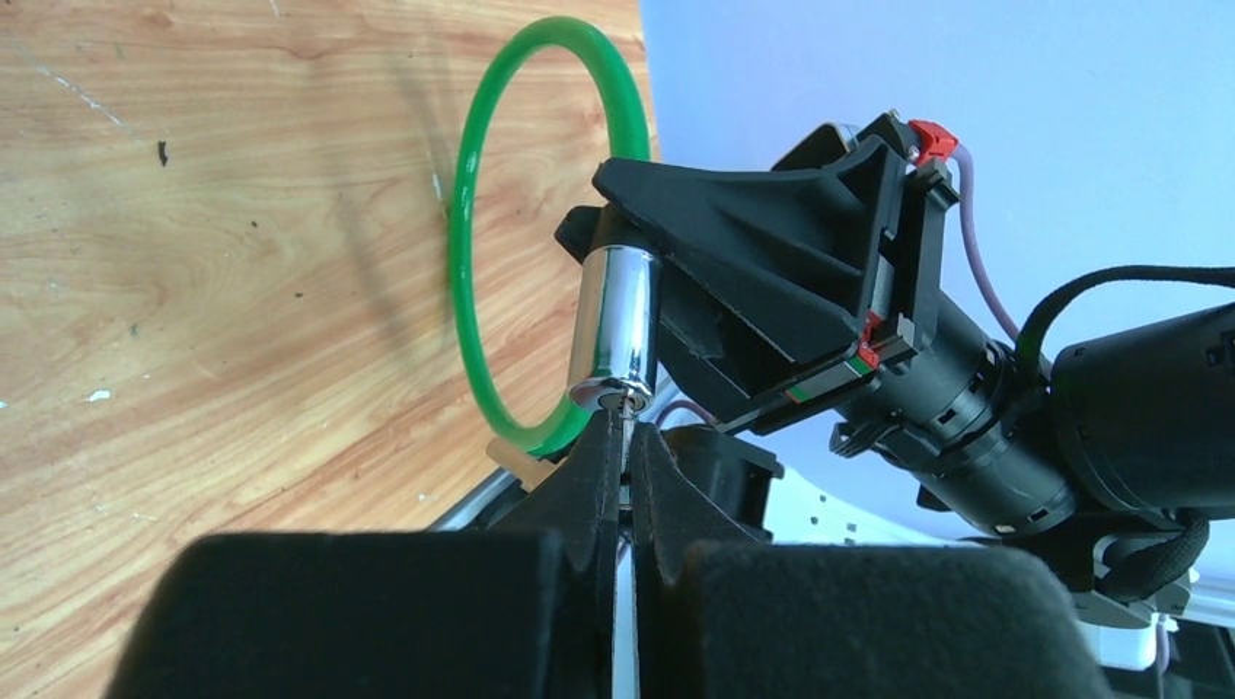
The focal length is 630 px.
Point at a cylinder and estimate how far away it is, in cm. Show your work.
Location: (615, 321)
Opposite edges: (575, 325), (654, 330)
Apparent span = √((654 − 575)² + (330 − 325)²) = 79 px
Physical span ≈ 1.9 cm
Depth = focal length × physical span / apparent span = 630 × 1.9 / 79 = 15.2 cm
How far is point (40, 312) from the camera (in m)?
0.207
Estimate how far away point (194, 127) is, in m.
0.245
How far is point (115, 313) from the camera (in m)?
0.225
